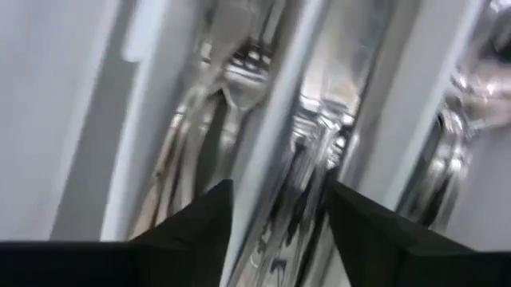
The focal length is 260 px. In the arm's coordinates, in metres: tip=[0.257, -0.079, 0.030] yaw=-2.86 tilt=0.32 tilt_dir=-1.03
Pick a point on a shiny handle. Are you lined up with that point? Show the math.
Shiny handle: pixel (302, 169)
Where the gripper would land: (280, 179)
Gap right in the picture ≈ 0.011 m
Gap up in the picture ≈ 0.005 m
Picture right, in the arm's axes = (cos(yaw), sin(yaw)) = (cos(-2.86), sin(-2.86)) = (-0.961, -0.278)
Picture up, in the arm's axes = (-sin(yaw), cos(yaw)) = (0.278, -0.961)
Move = gap right * picture right + gap up * picture up = 0.011 * (-0.961, -0.278) + 0.005 * (0.278, -0.961) = (-0.009, -0.008) m
Target = tip + move = (0.257, -0.079) + (-0.009, -0.008) = (0.248, -0.087) m
Distance to move = sqrt((-0.009)^2 + (-0.008)^2) = 0.012 m
Lined up (within 0.02 m)? 0.012 < 0.02, so yes
